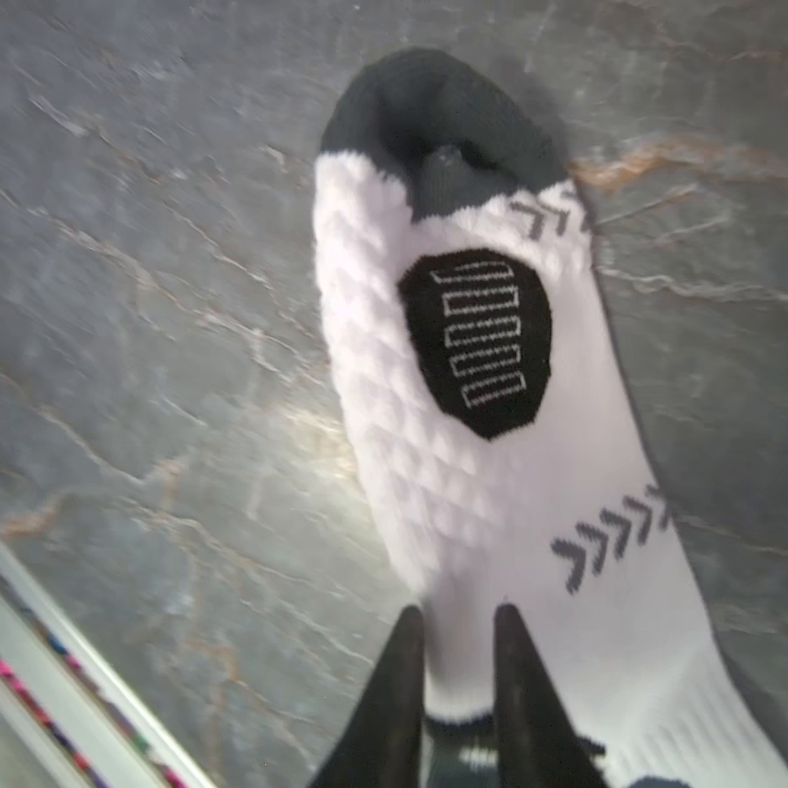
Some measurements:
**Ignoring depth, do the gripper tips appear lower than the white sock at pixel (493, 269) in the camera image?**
Yes.

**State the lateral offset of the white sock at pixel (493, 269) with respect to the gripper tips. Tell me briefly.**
Probably 1.0 cm to the right.

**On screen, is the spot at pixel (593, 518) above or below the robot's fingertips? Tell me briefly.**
In the shot, the spot at pixel (593, 518) is above the robot's fingertips.

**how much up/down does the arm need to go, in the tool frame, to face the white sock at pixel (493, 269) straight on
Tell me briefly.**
That's 5.8 cm up, gripper frame.

